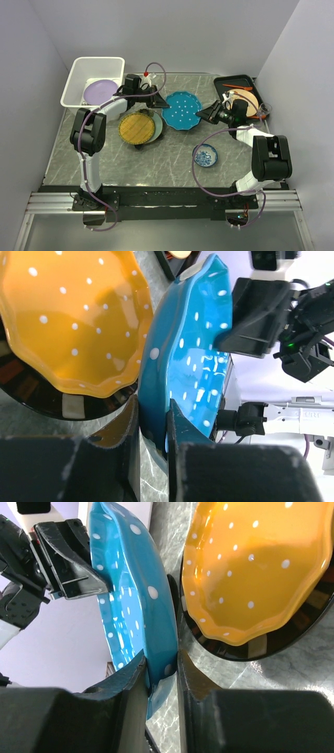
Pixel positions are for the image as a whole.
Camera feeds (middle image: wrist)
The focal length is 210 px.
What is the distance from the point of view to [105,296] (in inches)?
9.68

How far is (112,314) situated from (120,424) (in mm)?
194

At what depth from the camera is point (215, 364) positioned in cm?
26.9

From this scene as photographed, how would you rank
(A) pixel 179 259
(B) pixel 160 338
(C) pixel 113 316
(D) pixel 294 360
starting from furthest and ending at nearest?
(A) pixel 179 259, (D) pixel 294 360, (C) pixel 113 316, (B) pixel 160 338

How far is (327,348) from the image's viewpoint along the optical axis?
364 millimetres

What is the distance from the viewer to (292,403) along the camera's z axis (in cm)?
83.3

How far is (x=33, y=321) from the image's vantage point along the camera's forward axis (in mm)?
179

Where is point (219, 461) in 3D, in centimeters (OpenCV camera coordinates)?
(1.0, 1.6, 3.8)

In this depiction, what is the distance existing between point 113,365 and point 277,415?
0.46 meters

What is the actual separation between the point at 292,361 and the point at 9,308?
39.6 cm

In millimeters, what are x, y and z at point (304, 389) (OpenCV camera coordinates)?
(549, 48, 803)

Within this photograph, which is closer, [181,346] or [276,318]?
[181,346]

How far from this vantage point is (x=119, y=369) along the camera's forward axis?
268 millimetres

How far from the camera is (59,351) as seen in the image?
7.88 inches

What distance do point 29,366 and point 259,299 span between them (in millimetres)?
285

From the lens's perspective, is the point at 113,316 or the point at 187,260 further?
the point at 187,260

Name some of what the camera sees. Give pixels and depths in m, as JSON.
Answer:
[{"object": "dark brown plate", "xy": [31, 402], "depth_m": 0.178}, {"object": "orange dotted plate", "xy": [73, 319], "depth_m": 0.211}]

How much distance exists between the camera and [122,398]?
271 millimetres
